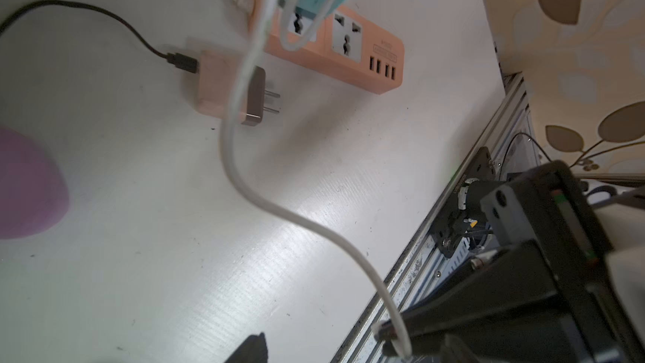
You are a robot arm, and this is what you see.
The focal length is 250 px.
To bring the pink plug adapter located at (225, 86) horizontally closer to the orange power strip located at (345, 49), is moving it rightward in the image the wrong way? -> no
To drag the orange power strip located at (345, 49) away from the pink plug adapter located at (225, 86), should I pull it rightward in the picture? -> yes
